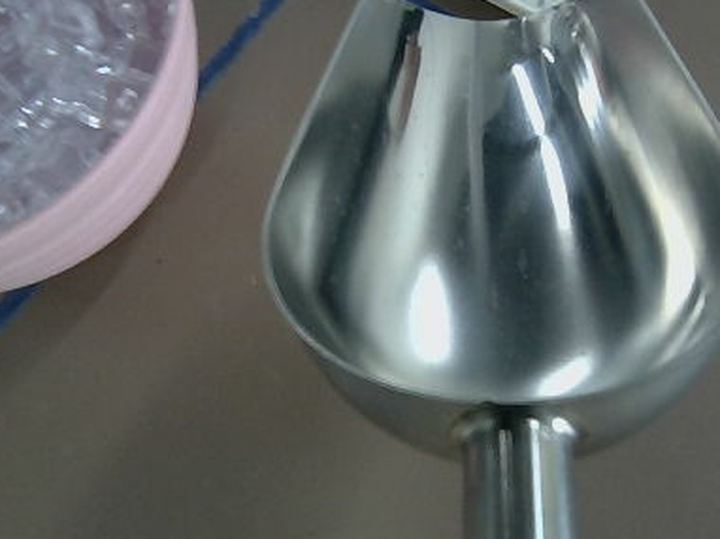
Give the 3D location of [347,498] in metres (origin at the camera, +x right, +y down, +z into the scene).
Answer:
(-0.005, 0.090, 0.344)

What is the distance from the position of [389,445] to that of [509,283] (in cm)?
16.5

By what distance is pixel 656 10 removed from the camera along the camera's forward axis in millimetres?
403

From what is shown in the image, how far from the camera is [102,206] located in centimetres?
31.7

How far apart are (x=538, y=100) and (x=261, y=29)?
240 mm

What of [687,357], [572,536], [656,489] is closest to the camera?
[572,536]

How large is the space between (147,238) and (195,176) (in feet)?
0.116

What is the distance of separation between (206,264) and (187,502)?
0.101 meters

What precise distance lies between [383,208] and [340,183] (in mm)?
13

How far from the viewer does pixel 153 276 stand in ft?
1.272

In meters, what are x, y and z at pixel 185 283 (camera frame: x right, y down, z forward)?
(-0.075, 0.006, 0.385)

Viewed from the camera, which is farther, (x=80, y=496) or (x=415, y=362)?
(x=80, y=496)

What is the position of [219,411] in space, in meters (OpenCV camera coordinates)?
(-0.057, 0.058, 0.363)

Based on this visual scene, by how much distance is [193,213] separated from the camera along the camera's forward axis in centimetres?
39.6

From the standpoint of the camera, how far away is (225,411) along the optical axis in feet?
1.189

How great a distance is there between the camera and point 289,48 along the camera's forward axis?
42.1 cm

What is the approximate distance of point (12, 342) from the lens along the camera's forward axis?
1.263ft

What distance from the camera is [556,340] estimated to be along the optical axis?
19.4 centimetres

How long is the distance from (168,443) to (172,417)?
0.43 inches

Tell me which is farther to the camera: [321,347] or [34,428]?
[34,428]

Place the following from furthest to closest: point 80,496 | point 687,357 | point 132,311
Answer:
point 132,311 > point 80,496 > point 687,357

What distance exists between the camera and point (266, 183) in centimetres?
39.7

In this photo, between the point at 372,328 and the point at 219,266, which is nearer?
the point at 372,328
